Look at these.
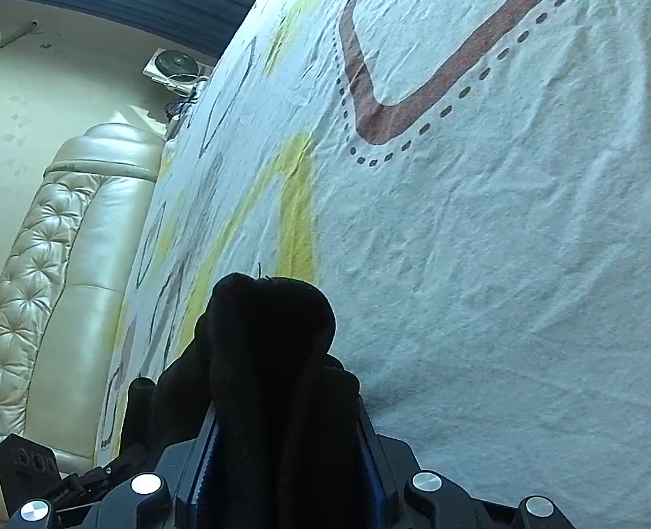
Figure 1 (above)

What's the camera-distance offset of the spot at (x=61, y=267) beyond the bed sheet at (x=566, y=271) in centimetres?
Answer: 114.6cm.
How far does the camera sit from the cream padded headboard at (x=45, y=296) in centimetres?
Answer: 114.2cm.
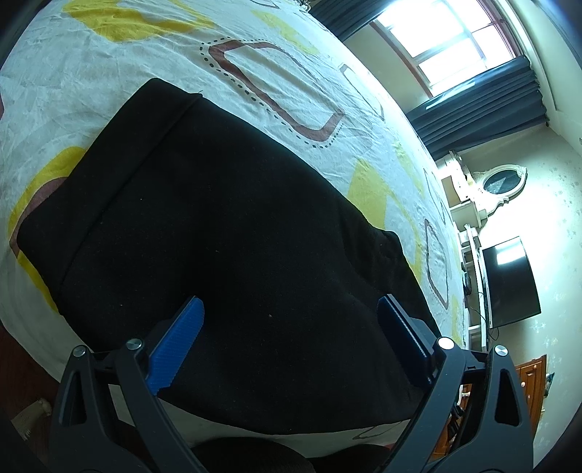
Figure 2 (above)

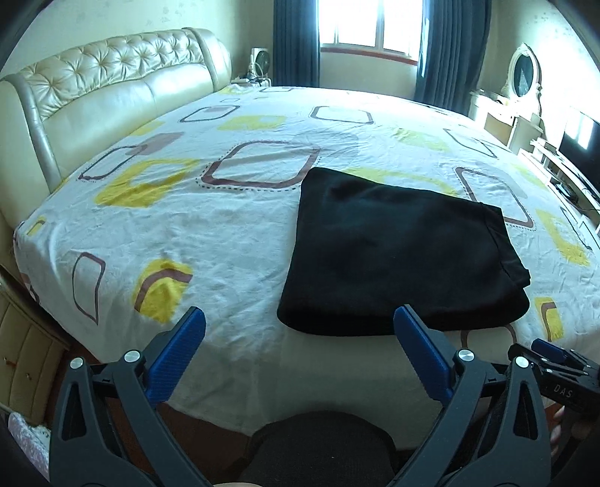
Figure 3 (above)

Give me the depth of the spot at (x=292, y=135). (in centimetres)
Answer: 58.6cm.
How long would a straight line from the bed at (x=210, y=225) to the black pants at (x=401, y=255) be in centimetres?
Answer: 25.3cm.
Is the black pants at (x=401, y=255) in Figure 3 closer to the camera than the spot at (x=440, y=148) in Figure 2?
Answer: Yes.
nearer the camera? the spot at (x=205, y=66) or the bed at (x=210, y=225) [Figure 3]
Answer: The bed at (x=210, y=225).
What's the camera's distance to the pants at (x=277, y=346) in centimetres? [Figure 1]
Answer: 10.7cm.
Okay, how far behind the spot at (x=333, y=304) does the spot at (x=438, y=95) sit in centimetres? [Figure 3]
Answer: 207.9cm.
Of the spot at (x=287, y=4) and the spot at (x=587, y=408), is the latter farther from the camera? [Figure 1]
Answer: No.
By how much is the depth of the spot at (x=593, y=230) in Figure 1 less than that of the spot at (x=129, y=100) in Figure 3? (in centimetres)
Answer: 59.7cm.
